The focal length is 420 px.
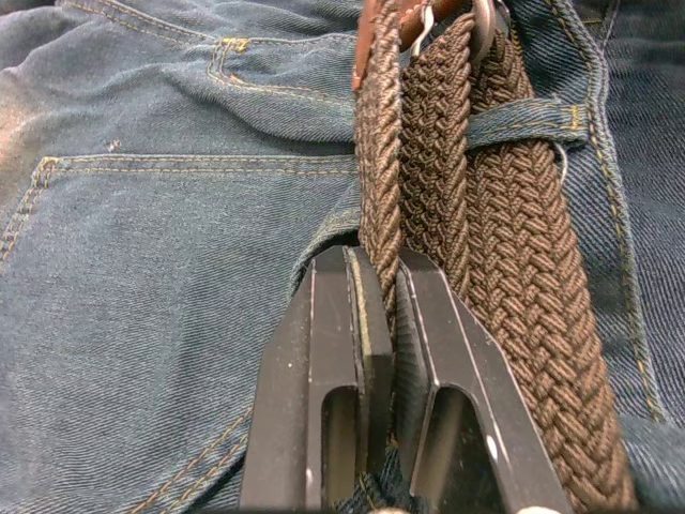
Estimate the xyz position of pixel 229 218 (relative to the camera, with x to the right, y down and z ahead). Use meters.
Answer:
(-0.045, -0.015, 0.172)

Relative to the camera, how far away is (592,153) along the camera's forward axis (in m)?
0.109

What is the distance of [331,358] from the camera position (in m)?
0.062

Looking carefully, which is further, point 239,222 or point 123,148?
point 123,148

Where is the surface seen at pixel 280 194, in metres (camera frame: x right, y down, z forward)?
(-0.024, -0.025, 0.172)

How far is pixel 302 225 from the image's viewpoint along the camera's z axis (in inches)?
6.41

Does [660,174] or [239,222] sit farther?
[239,222]

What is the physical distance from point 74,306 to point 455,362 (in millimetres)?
166

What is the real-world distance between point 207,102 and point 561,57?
15.4 centimetres

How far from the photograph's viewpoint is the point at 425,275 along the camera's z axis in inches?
2.90

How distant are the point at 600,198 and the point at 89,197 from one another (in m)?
0.207

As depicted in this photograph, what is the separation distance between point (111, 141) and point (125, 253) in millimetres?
71

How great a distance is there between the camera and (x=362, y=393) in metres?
0.061

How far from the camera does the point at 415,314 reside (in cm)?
6.8

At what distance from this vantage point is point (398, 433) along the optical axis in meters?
0.071

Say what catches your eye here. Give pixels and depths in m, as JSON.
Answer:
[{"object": "buckle", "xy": [420, 27], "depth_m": 0.106}]

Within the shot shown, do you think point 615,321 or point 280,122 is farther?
point 280,122

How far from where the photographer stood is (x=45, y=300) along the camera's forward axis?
0.175m
